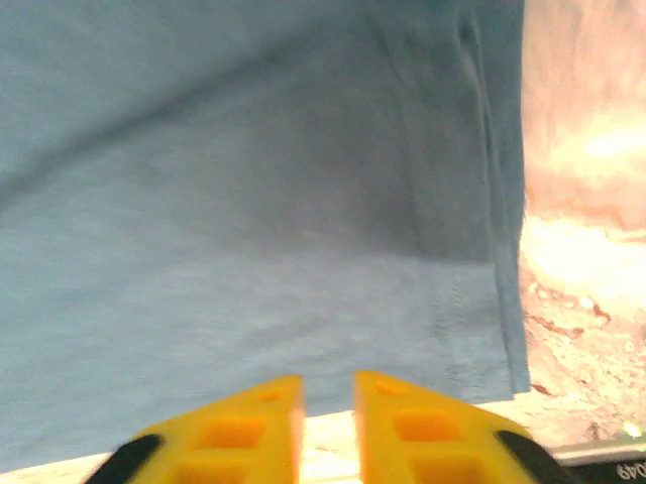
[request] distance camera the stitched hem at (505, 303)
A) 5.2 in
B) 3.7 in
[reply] A)
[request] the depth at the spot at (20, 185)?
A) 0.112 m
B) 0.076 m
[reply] A)
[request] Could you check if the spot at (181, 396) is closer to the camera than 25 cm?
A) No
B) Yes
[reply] B)
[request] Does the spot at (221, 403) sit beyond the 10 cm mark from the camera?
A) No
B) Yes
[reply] A)
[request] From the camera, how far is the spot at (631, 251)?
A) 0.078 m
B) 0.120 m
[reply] B)
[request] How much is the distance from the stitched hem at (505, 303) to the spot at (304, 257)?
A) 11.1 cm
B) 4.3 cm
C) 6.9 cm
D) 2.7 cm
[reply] C)
